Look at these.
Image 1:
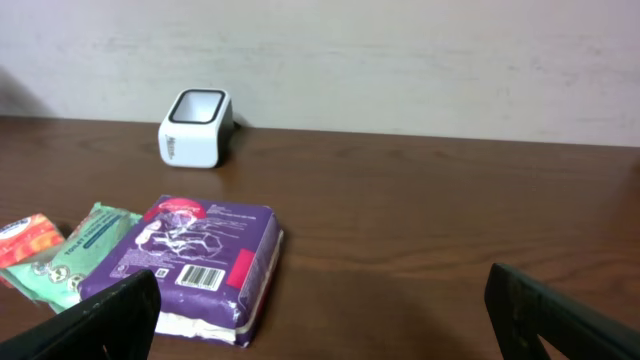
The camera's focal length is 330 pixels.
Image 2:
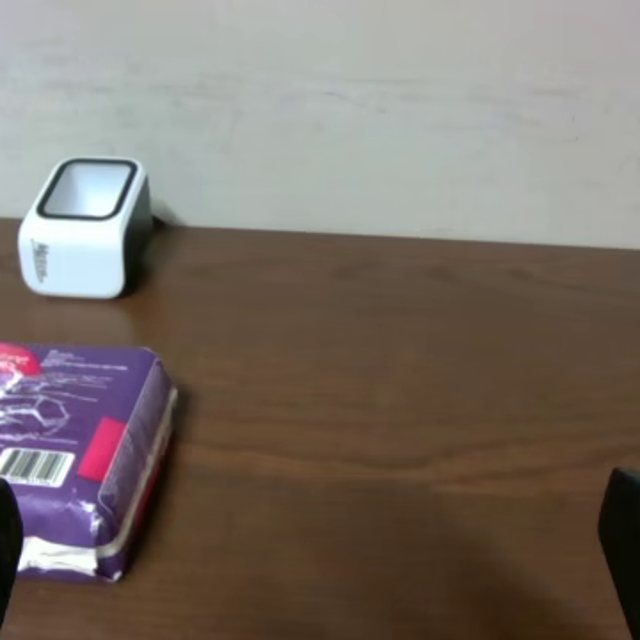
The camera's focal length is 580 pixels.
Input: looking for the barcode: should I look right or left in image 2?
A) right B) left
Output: B
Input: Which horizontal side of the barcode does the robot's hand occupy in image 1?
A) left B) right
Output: B
